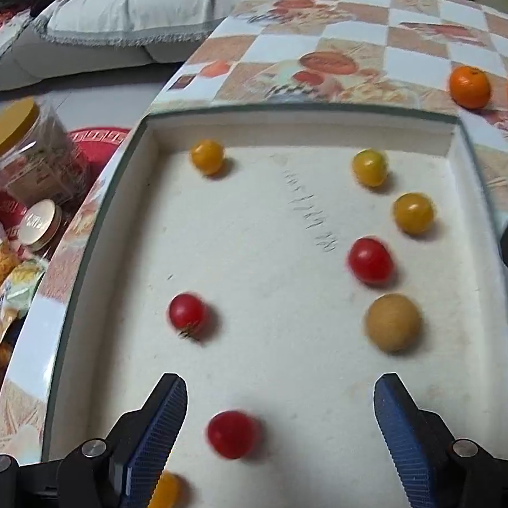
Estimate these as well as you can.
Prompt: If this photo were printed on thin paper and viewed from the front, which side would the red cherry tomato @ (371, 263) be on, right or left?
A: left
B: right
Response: B

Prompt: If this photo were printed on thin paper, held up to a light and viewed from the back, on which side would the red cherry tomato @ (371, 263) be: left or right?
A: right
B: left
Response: B

